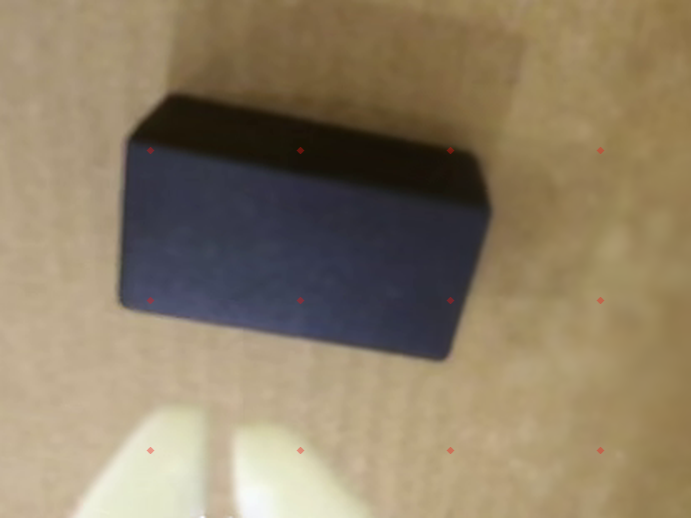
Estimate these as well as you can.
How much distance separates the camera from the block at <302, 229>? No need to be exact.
~13cm.
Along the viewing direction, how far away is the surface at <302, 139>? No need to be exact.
~14cm.
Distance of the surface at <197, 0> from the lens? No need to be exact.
~14cm.
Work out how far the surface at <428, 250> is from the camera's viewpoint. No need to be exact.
~14cm.
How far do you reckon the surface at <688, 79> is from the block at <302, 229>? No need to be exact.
~4cm.
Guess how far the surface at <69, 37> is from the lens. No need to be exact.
~14cm.
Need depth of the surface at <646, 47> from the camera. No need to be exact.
~14cm.
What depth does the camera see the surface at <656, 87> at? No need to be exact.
~15cm.
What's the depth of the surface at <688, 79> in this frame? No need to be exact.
~15cm.
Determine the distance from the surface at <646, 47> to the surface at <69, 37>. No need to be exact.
~6cm.
